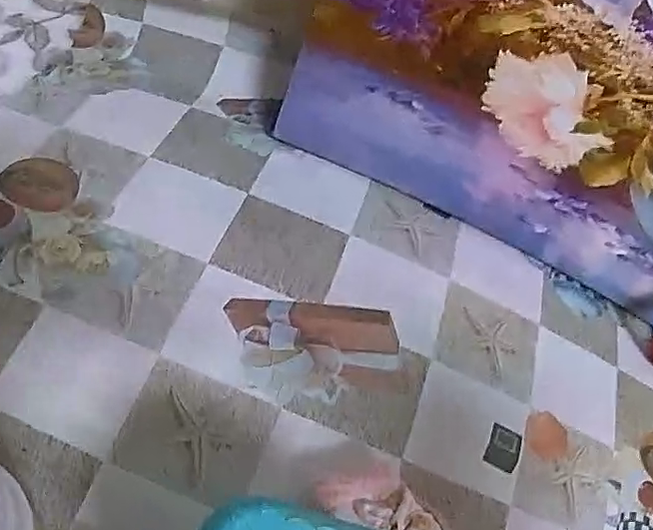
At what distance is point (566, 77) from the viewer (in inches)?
13.61

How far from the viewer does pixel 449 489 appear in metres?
0.293

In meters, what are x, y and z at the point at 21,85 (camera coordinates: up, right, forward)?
(0.139, -0.212, 0.391)

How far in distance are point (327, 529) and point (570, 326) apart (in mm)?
267

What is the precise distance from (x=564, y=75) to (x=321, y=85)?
153mm

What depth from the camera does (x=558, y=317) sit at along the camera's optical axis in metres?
0.387

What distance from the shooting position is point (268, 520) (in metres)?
0.177

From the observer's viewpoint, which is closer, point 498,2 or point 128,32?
point 498,2

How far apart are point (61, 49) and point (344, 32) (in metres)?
0.223

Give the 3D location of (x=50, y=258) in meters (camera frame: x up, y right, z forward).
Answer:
(0.008, -0.149, 0.311)

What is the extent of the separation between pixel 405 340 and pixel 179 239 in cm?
13.9

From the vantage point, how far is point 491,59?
1.155 feet

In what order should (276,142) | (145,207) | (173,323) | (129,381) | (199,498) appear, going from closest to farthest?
(199,498), (129,381), (173,323), (145,207), (276,142)

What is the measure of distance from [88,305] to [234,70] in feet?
0.723

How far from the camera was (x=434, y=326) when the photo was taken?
1.152 feet

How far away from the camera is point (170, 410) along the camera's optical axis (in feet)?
0.912

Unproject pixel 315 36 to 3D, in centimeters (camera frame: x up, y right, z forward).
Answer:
(14.5, -0.3, 36.8)

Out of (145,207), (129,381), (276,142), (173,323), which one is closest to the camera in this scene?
(129,381)

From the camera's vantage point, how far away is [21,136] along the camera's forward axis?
360 mm

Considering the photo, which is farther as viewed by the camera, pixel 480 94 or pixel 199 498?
pixel 480 94

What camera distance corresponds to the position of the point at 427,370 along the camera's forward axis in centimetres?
33.2

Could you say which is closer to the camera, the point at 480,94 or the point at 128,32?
the point at 480,94

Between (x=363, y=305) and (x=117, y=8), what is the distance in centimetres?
29.7
